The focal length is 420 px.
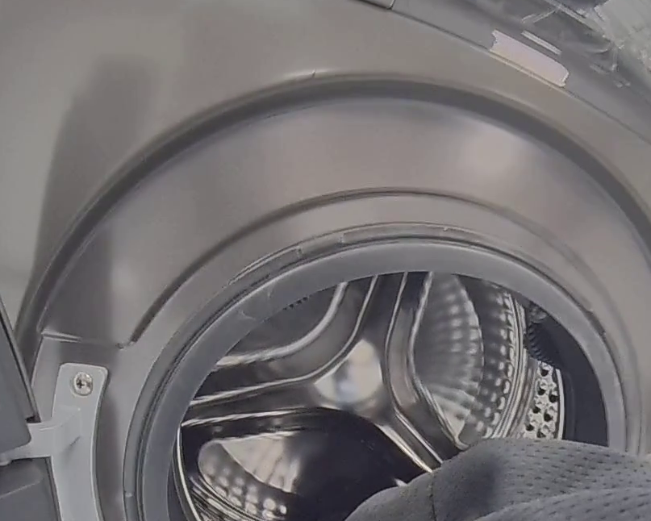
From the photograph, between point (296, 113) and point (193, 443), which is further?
point (193, 443)

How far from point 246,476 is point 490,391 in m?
0.340

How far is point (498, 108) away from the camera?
20.1 centimetres

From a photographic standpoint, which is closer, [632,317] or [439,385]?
[632,317]

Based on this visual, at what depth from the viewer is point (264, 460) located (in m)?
0.490

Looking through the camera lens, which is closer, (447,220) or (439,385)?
(447,220)

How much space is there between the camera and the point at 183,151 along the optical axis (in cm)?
19.5

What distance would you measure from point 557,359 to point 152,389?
25.0cm

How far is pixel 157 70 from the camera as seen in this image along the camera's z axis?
0.190m

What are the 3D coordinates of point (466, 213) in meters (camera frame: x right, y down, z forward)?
(0.069, -0.026, 0.209)

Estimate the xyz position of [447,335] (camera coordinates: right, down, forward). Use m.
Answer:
(0.150, 0.092, 0.511)

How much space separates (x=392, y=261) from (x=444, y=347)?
347 millimetres

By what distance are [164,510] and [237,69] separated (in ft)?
0.685

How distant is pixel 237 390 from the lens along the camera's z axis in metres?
0.484

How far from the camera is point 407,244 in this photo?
0.655ft

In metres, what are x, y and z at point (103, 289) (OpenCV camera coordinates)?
(-0.102, 0.008, 0.196)

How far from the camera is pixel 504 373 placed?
0.519m

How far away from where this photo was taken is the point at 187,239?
7.82 inches

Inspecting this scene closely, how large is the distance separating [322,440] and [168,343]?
1.159ft

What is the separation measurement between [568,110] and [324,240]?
5.62 inches

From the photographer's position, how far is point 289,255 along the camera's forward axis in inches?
7.80
